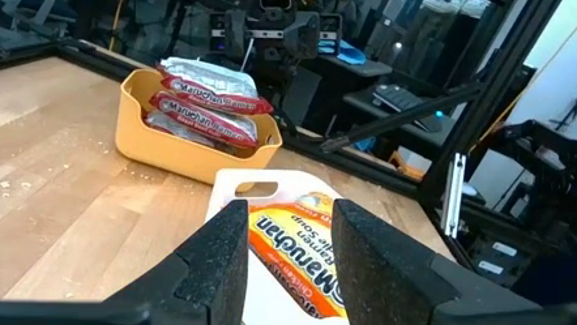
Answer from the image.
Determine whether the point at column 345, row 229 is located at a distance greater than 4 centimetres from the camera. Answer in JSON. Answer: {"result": true}
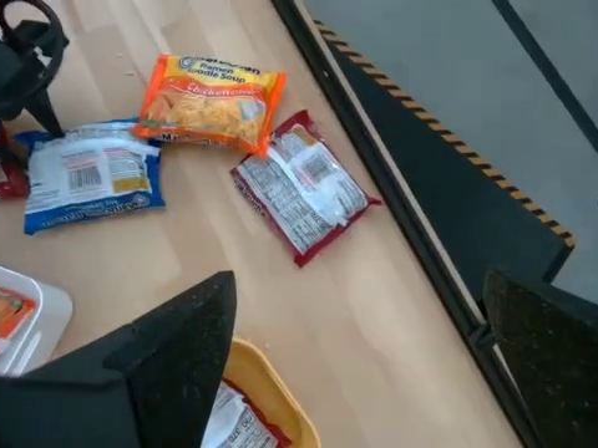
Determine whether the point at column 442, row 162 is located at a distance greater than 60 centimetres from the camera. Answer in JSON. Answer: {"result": true}
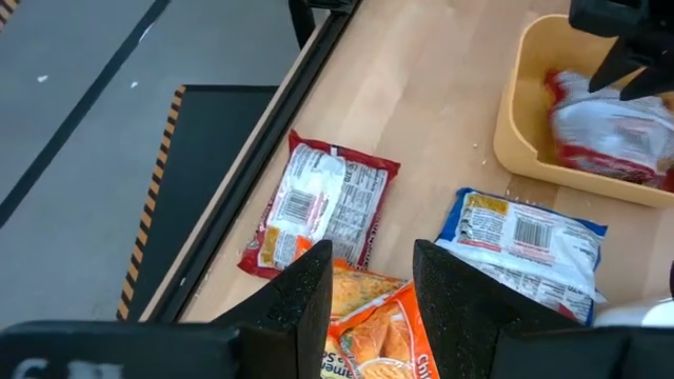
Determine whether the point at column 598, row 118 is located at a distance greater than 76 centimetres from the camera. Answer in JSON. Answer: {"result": false}
